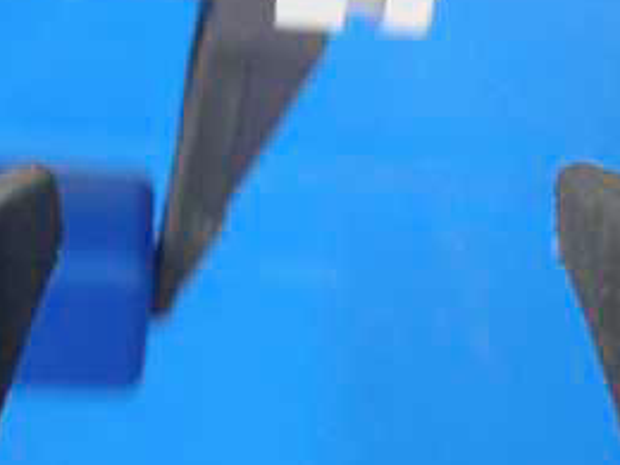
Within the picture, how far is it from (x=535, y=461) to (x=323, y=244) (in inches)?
4.54

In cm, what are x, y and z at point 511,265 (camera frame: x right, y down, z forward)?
(7.3, 1.2, 56.4)

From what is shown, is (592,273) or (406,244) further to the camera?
(406,244)

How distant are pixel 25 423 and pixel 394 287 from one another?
0.139 meters

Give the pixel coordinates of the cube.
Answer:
[79, 273]

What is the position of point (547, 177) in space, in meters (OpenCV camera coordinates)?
(0.092, -0.021, 0.602)

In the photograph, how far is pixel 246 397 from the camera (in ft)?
1.663

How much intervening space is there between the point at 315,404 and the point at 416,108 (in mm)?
163

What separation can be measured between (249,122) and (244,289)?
271 millimetres

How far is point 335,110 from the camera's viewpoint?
61.9 cm

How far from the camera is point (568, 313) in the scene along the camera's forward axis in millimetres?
549

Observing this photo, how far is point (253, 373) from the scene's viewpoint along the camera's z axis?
1.689 ft

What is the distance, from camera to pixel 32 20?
644mm

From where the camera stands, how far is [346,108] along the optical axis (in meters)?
0.621

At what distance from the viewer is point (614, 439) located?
1.669 ft

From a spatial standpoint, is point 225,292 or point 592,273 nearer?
point 592,273

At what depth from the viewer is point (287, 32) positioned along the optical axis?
0.897ft

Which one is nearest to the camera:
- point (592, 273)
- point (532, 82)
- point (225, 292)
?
point (592, 273)
